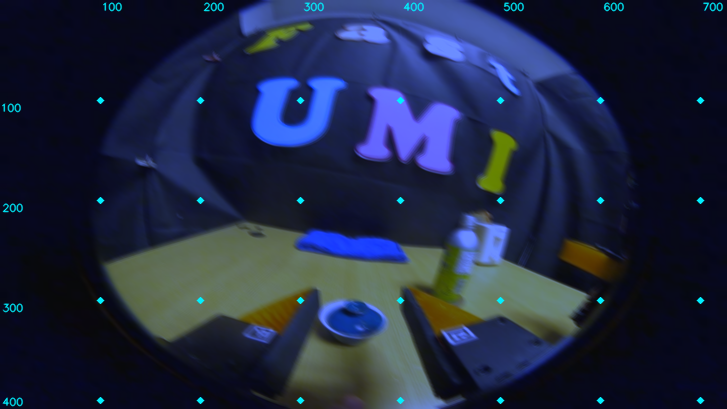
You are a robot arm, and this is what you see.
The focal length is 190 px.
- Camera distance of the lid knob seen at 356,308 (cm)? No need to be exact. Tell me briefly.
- The depth is 16 cm.
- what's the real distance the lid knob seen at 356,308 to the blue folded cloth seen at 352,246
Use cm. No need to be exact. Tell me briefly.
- Approximately 37 cm.
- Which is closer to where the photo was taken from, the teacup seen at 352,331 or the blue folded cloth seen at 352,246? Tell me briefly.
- I'd say the teacup.
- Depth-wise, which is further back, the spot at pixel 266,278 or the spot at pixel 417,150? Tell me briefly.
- I think the spot at pixel 417,150.
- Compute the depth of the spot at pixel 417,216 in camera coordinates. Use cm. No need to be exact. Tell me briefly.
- About 64 cm from the camera.
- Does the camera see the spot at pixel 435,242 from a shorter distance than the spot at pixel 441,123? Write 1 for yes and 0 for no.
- 0
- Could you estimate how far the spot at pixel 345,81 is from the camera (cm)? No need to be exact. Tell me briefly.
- 52 cm.
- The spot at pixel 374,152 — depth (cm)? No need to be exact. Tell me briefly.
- About 58 cm from the camera.
